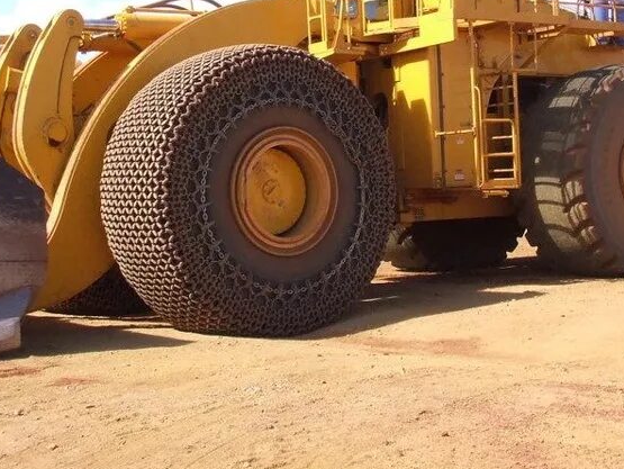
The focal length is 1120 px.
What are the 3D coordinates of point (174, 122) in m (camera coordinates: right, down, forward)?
(-0.95, -0.78, 7.74)

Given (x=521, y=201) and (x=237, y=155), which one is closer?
(x=237, y=155)

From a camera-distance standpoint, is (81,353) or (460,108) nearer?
(81,353)

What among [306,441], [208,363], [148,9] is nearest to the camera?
[306,441]

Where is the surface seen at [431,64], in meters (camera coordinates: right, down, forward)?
(1.08, -1.53, 10.11)

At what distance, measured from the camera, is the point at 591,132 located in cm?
1028

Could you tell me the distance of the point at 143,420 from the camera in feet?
17.6

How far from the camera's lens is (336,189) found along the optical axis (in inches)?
343

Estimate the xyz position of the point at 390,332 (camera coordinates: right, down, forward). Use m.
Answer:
(0.56, 0.69, 8.04)

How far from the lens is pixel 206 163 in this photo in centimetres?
785

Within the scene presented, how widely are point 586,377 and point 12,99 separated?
5.69 metres

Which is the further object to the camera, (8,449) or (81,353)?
(81,353)

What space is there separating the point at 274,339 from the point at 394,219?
163 centimetres

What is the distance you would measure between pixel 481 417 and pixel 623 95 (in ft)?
20.4

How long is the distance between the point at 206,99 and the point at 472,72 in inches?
128

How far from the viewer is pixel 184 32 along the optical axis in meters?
9.01

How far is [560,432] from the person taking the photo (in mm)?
4950

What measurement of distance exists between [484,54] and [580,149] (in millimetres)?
1278

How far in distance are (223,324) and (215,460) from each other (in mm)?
3253

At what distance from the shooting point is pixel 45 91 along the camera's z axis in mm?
8743

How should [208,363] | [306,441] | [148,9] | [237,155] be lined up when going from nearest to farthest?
[306,441] → [208,363] → [237,155] → [148,9]

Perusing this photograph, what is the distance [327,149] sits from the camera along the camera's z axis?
28.4ft

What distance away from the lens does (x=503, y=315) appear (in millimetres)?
8138
